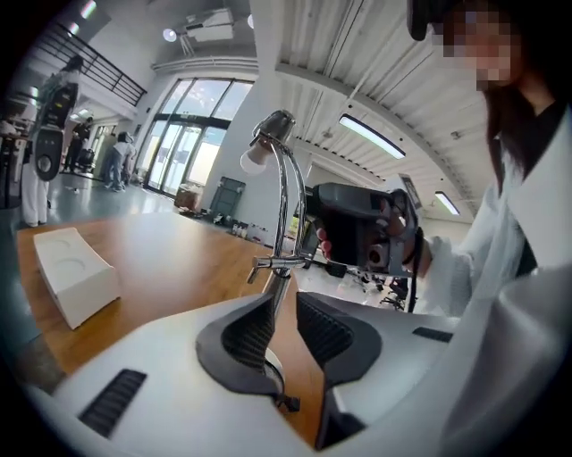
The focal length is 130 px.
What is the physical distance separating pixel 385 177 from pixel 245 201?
379.6 centimetres

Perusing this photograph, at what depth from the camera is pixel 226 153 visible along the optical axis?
9.896 ft

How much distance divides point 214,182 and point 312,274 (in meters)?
3.32

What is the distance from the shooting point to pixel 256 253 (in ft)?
2.59

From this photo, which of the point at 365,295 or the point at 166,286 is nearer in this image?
the point at 166,286

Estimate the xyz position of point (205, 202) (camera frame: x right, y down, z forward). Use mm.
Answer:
(-2061, -649, 3101)

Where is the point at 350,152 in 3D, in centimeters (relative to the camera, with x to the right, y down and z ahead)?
(151.1, -178.3, 277.0)

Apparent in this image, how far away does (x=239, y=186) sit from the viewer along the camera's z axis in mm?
3112

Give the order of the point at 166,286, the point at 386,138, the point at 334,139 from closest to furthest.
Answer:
the point at 166,286, the point at 386,138, the point at 334,139

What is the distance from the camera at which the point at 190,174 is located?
3254 mm

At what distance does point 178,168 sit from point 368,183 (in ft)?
18.41

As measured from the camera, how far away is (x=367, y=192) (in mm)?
139

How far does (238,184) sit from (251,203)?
1.925 feet

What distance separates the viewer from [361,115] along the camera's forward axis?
158.9cm

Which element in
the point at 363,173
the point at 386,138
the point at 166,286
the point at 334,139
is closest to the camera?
the point at 166,286

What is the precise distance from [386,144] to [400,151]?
28.8cm

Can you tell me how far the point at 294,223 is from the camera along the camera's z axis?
3.46 metres

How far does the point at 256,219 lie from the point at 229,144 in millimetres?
2080

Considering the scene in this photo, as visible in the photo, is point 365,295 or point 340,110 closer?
point 340,110

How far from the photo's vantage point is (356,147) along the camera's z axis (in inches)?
99.15

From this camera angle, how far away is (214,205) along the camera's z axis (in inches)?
121.15

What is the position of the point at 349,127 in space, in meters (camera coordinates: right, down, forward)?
(0.905, -1.462, 1.593)
